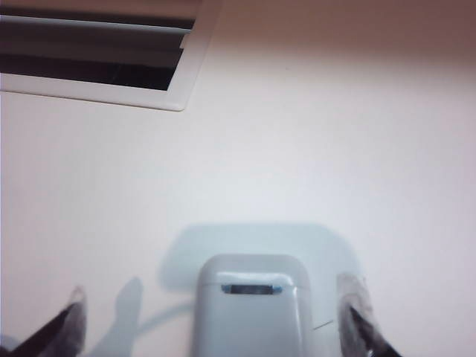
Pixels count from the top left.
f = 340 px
- How far must I push the gripper forward so the fingertips line up with the case at column 252, row 309 (cm)? Format: JSON
- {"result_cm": 1.6}
- What move in the plane perpendicular to the gripper's axis makes the tool tip face the case at column 252, row 309 head-on (cm)? Format: JSON Positive means right and up.
- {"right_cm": 1.2, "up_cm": -2.1}
